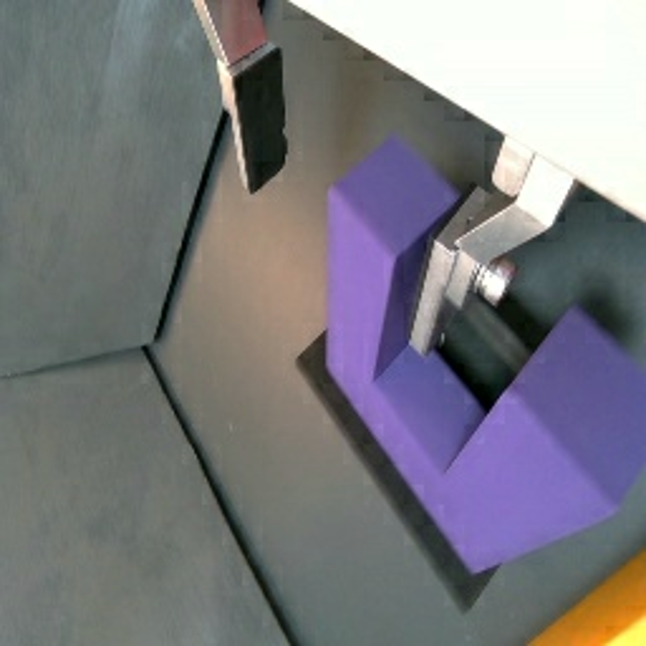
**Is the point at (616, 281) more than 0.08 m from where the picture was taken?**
yes

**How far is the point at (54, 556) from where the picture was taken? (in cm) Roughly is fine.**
About 31 cm from the camera.

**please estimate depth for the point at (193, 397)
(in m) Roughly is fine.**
Looks like 0.34 m.

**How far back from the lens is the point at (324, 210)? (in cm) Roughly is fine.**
That's 24 cm.

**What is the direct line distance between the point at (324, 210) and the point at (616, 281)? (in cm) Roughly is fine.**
Around 15 cm, point to point.

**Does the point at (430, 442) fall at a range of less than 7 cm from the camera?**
no

